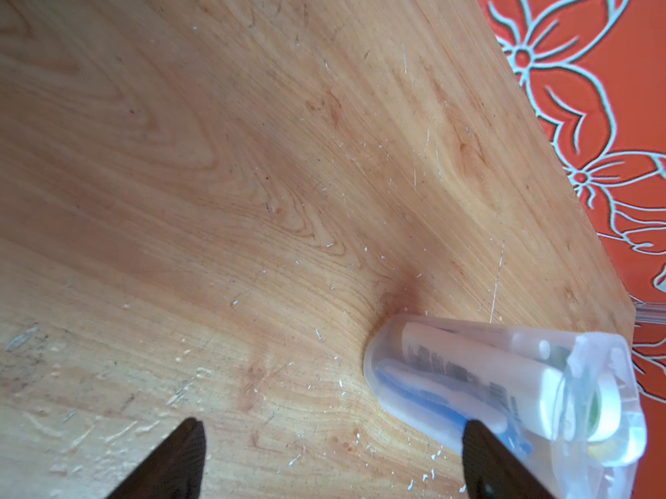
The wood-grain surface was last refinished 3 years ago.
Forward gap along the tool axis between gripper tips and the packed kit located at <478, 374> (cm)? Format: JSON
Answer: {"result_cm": 6.0}
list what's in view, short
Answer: wood-grain surface, translucent container with white and blue items, red floral-patterned material, dark gripper tips
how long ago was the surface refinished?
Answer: It was last refinished 3 years ago.
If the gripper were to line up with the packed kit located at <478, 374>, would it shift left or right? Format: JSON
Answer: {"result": "right"}
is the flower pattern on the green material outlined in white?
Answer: the material is red, not green; outlines are whitish
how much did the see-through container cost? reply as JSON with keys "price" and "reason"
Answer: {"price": null, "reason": "can't tell the price from a photo"}
